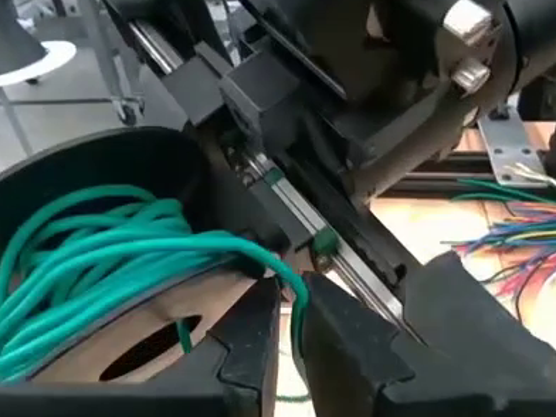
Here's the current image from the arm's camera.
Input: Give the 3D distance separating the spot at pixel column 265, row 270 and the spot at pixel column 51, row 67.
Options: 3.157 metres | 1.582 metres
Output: 1.582 metres
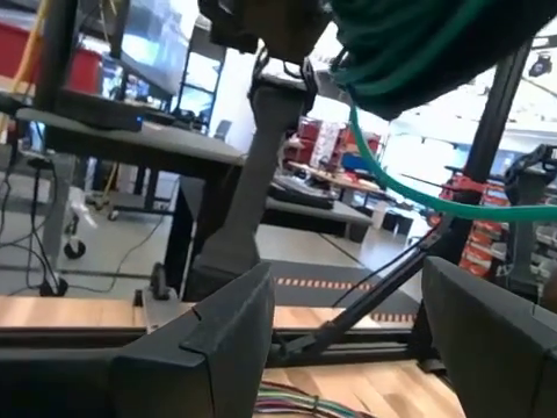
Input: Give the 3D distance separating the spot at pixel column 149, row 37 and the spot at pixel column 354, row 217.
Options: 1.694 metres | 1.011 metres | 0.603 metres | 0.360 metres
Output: 0.603 metres
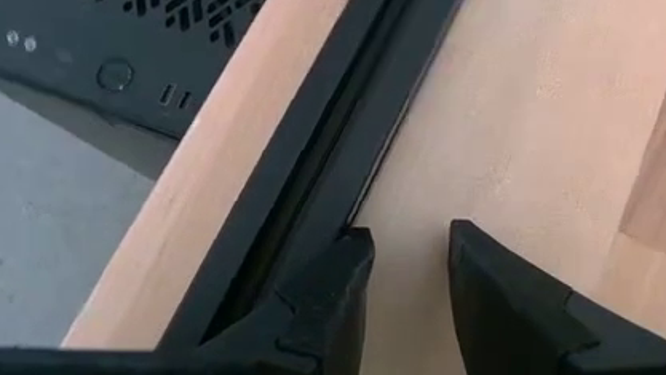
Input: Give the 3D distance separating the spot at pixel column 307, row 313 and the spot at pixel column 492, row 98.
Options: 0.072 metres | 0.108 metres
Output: 0.072 metres
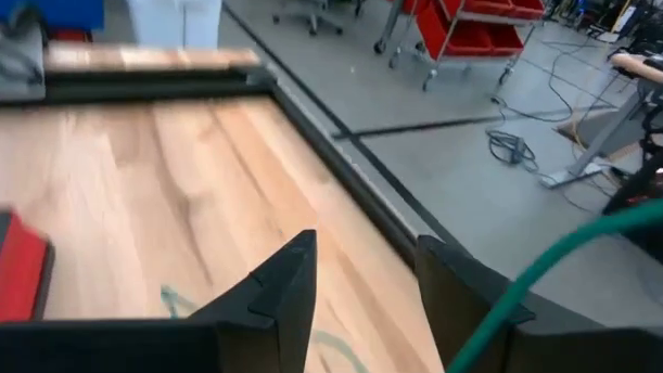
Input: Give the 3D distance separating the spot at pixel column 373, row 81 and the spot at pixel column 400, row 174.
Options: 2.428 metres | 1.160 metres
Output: 1.160 metres
